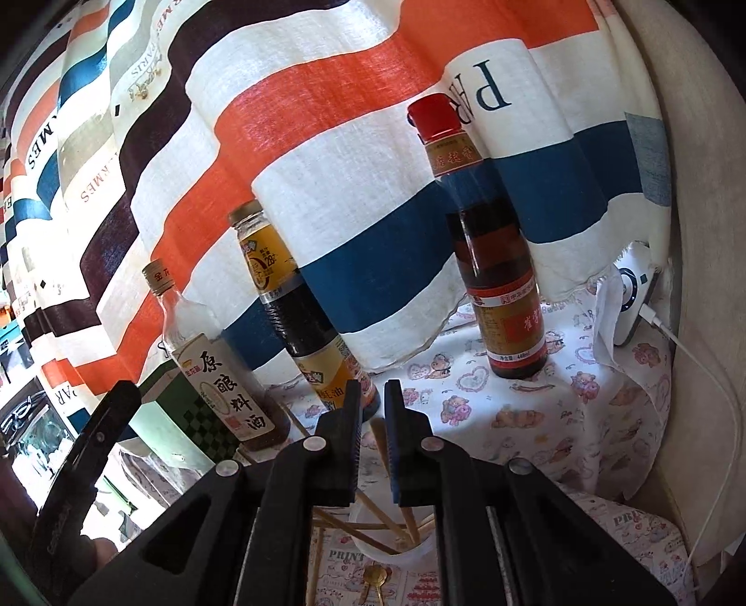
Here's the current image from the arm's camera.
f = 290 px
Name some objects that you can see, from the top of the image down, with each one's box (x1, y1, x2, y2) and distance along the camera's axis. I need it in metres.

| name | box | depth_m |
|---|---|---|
| red-capped glass bottle | [408, 93, 547, 379] | 0.207 |
| clear cooking wine bottle | [143, 259, 290, 451] | 0.253 |

